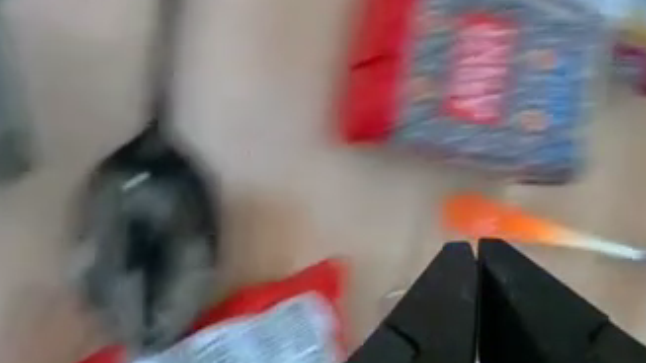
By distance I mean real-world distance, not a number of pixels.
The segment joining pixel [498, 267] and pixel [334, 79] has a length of 16.2 centimeters.
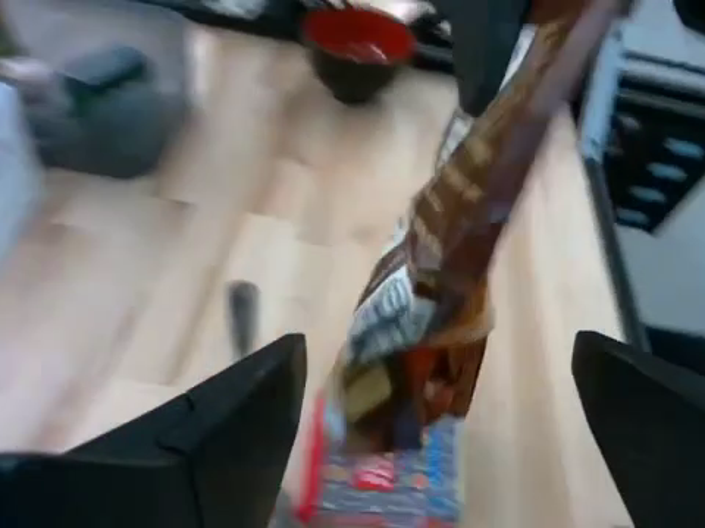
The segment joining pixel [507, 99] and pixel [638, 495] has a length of 7.6 centimeters.
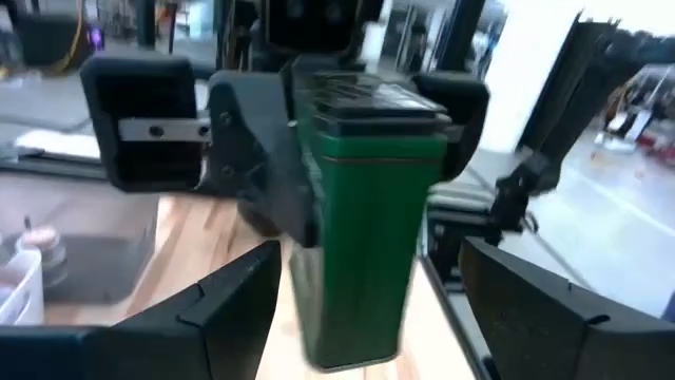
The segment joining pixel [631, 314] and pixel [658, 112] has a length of 571.3 centimeters.
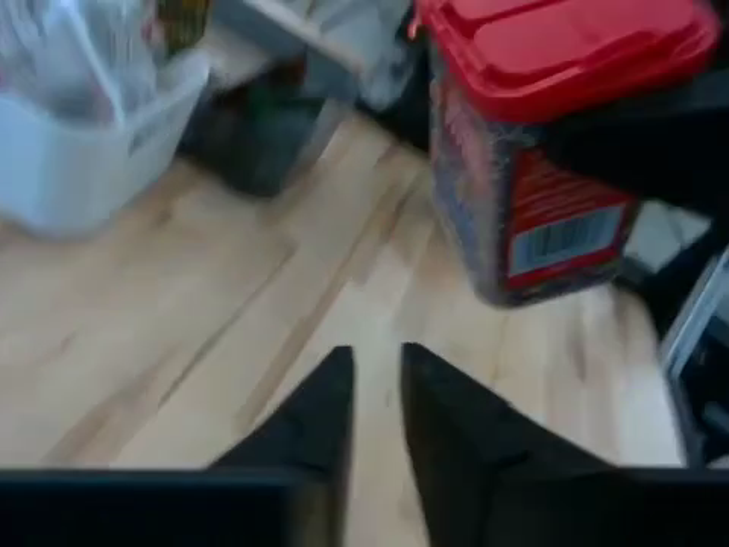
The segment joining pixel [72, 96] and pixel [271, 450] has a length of 23.9 centimeters.
